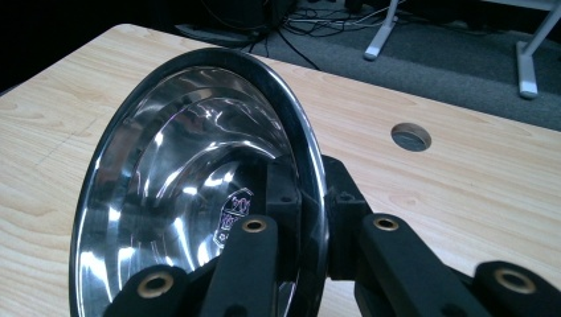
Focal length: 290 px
Input: Check whether the distance from the camera to the spot at pixel (400, 177) is below 23 cm. True or false?
Output: false
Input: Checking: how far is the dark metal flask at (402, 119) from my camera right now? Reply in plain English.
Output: No dark metal flask in view, so I can't say.
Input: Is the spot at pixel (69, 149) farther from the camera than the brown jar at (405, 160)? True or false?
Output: The camera can't see the brown jar from here.
